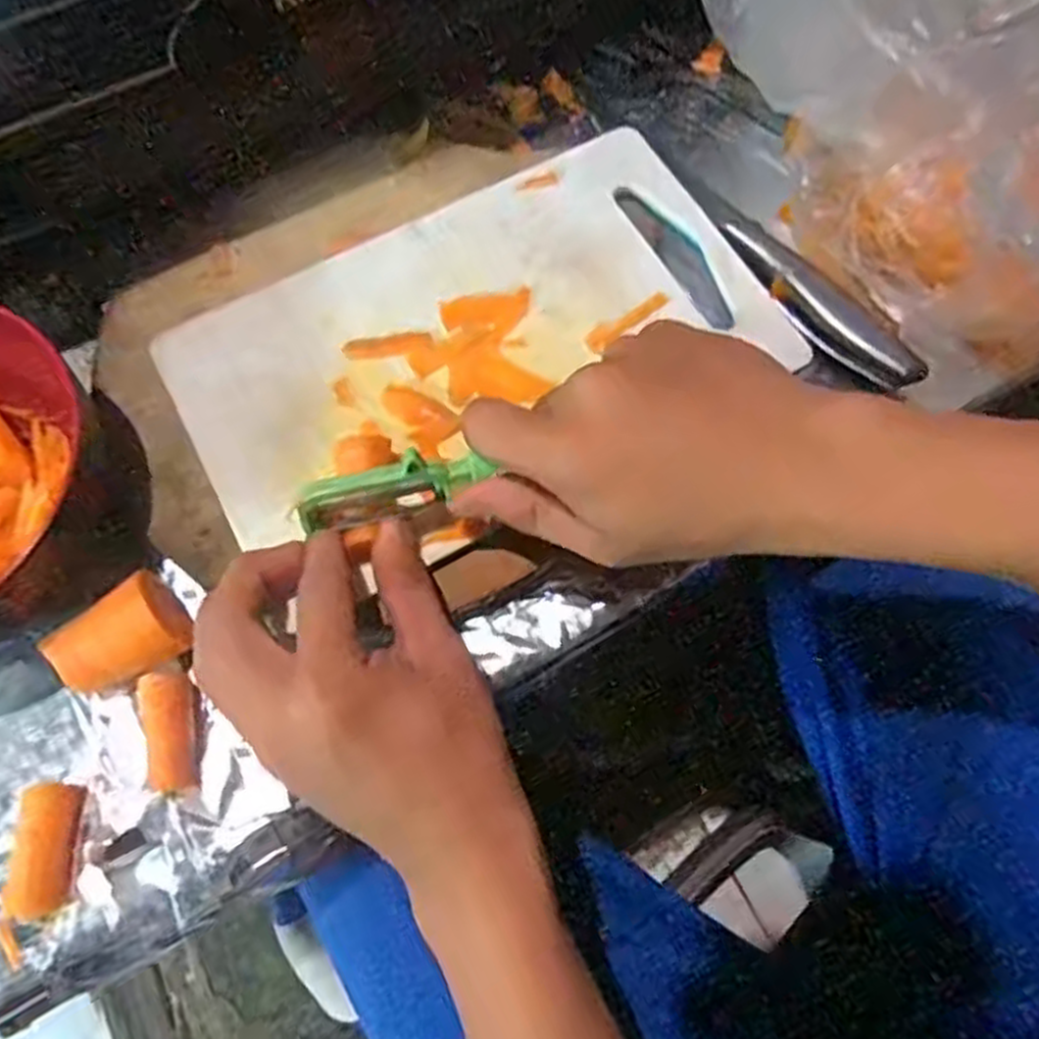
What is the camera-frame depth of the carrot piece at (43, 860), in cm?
27.8
